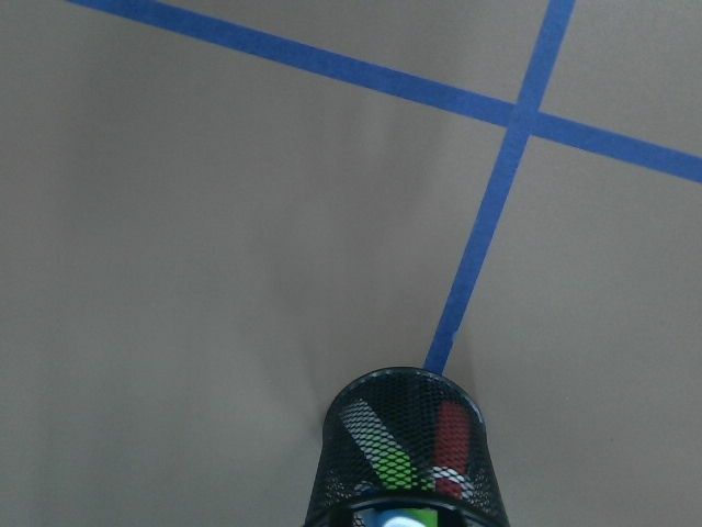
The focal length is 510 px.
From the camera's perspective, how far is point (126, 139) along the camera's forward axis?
0.233 metres

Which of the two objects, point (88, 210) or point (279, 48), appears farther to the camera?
point (88, 210)

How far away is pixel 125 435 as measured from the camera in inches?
10.76

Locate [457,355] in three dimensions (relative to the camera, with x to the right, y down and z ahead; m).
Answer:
(0.052, 0.045, 0.246)

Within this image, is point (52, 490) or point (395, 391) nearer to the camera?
point (395, 391)

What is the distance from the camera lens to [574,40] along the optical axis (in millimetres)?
207

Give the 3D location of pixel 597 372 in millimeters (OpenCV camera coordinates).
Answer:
(118, 53, 242)

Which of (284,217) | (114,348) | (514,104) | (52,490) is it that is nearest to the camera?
(514,104)

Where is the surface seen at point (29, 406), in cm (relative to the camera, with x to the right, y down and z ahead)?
(-17.5, 7.9, 27.4)

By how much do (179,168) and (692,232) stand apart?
232 millimetres

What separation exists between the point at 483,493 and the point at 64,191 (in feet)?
0.747

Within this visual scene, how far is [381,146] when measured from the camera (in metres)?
0.224

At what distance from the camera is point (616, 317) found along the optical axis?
0.234 meters

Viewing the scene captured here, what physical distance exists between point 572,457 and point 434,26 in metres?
0.215

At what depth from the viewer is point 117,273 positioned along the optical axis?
9.83 inches

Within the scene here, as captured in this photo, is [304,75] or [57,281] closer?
[304,75]

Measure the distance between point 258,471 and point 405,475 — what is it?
0.120 meters

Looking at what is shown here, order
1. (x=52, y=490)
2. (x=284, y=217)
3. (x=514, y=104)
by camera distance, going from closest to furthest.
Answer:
(x=514, y=104), (x=284, y=217), (x=52, y=490)

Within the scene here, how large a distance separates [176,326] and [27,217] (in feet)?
0.291

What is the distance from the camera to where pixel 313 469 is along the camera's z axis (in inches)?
10.59

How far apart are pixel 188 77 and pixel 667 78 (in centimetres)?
20.3

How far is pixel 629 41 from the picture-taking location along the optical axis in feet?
0.673

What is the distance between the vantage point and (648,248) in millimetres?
225
